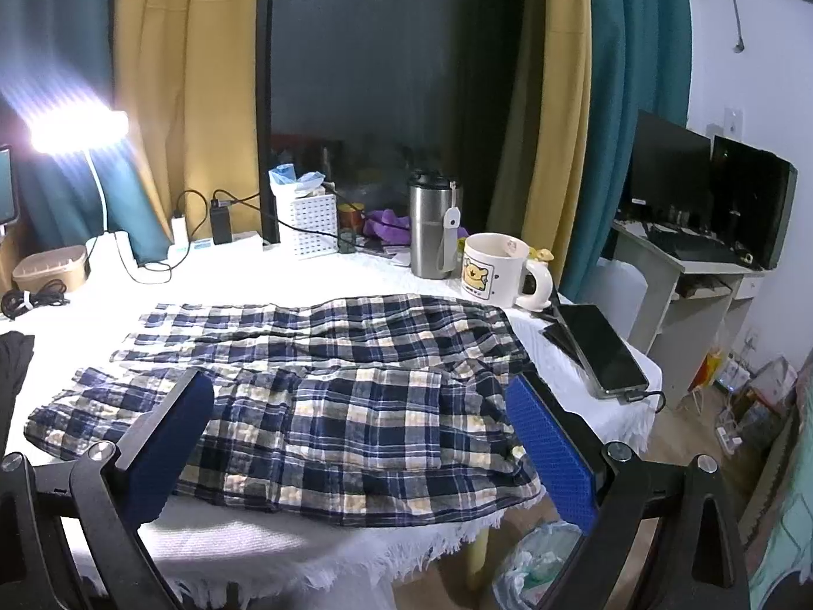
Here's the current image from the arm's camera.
<question>Picture this frame reflected across its vertical center line. On which side of the steel tumbler, left or right, does the dark phone land?
[A] right
[B] left</question>
<answer>B</answer>
<question>To switch this shot from landscape to portrait, suppose you rotate it a quarter turn to the left, counterclockwise. Would the dark phone then sit above or below the steel tumbler?
[A] above
[B] below</question>
<answer>A</answer>
<question>Using a depth slice that isolates whichever of the steel tumbler and the dark phone is nearer, would the slice contain the dark phone?
[A] yes
[B] no</question>
<answer>A</answer>
